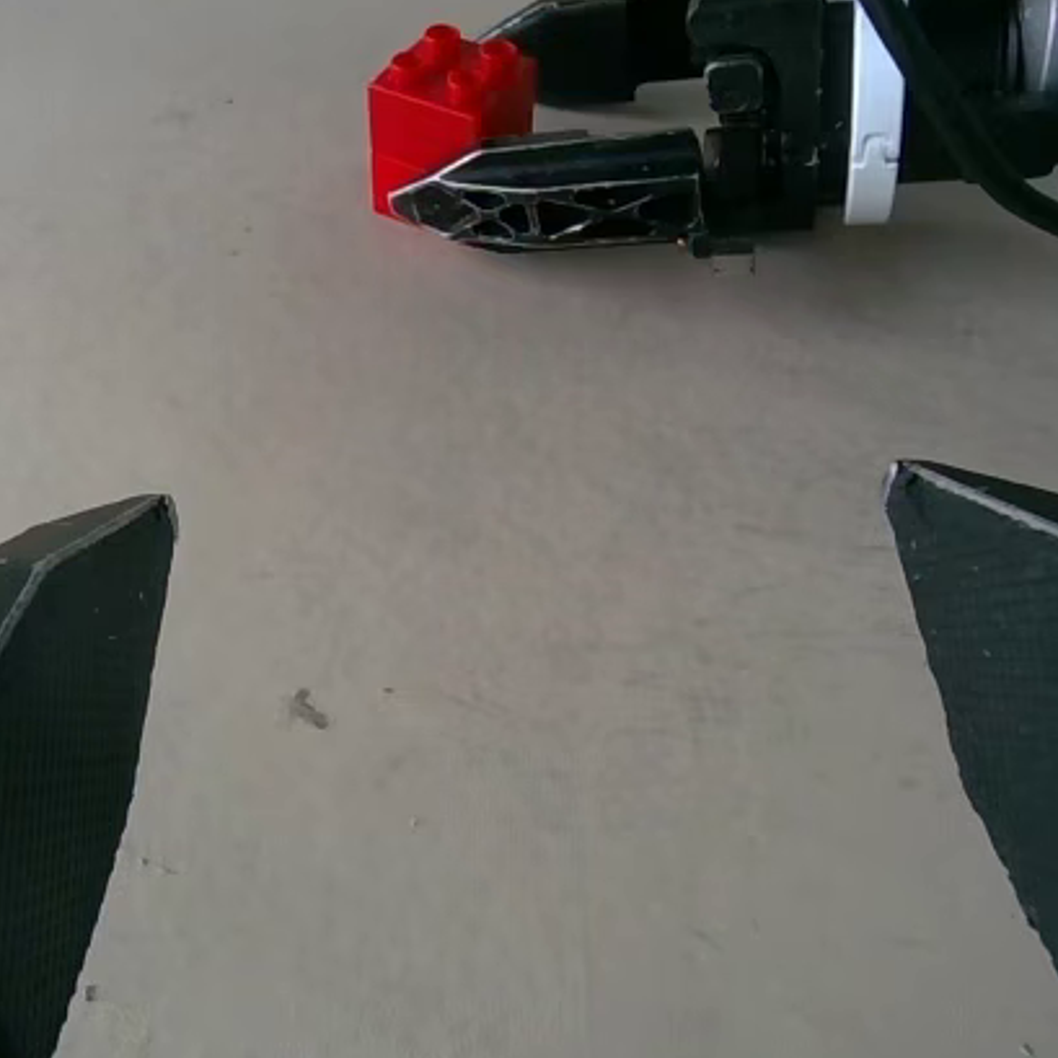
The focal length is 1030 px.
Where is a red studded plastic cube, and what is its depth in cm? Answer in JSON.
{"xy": [448, 94], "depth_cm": 24.2}
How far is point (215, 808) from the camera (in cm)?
17.0
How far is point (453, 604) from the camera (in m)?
0.196
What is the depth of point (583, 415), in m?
0.224
